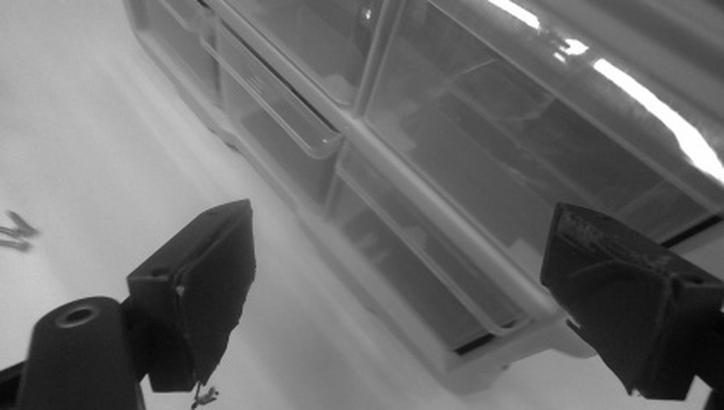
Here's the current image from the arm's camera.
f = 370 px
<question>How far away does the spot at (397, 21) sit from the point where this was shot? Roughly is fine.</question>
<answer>0.14 meters.</answer>
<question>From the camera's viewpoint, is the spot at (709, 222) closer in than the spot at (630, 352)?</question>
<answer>No.</answer>
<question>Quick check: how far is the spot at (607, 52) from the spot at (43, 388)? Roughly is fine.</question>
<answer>0.13 meters.</answer>
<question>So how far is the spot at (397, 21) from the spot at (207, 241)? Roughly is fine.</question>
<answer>0.11 meters.</answer>
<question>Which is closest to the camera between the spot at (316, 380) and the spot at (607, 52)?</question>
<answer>The spot at (607, 52).</answer>
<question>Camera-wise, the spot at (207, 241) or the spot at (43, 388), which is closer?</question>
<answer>The spot at (43, 388).</answer>
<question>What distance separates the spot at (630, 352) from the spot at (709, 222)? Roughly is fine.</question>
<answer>0.05 meters.</answer>
